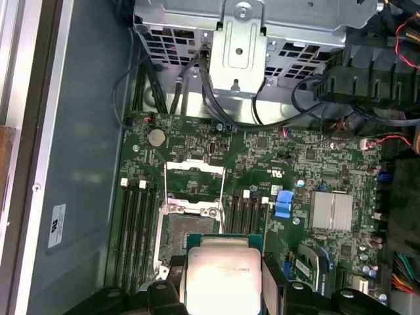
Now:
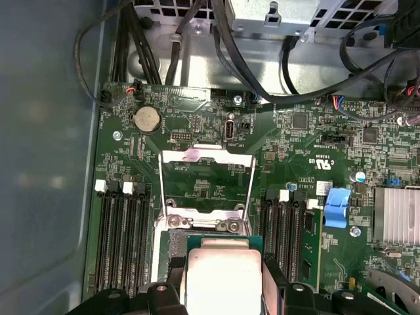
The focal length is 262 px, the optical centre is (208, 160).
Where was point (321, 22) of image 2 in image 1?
[281, 74]
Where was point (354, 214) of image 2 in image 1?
[296, 209]
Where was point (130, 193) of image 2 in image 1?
[144, 188]
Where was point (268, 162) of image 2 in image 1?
[239, 170]
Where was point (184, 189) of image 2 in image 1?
[180, 186]
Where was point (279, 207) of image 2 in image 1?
[244, 202]
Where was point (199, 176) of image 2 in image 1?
[190, 178]
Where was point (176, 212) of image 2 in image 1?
[174, 202]
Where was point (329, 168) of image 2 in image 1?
[280, 176]
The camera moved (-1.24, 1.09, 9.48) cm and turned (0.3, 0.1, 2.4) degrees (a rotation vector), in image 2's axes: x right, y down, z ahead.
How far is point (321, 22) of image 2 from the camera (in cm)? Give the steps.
In image 1: (281, 74)
Lens distortion: small
Corrected for the turn = (281, 74) rotated by (-0.3, -0.1, -2.4) degrees = (277, 73)
Disparity in y = 73 - 22 = 51 px
Pixels from centre = 73 - 160 = -87 px
Depth = (focal length × move down - pixels from centre × move ahead) / disparity = (262 × 1.09 - (-87) × 9.48) / 51 = (285.58 - (-824.76)) / 51 = 1110.34 / 51 = 21.8 cm
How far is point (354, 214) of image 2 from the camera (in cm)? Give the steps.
In image 1: (296, 209)
Lens distortion: small
Corrected for the turn = (296, 209) rotated by (-0.3, -0.1, -2.4) degrees = (298, 207)
Disparity in x = 298 - 354 = -56 px
Pixels from centre = 298 - 208 = 90 px
Depth = (focal length × move right - pixels from centre × move ahead) / disparity = (262 × (-1.24) - 90 × 9.48) / (-56) = (-324.88 - 853.2) / (-56) = -1178.08 / (-56) = 21.0 cm
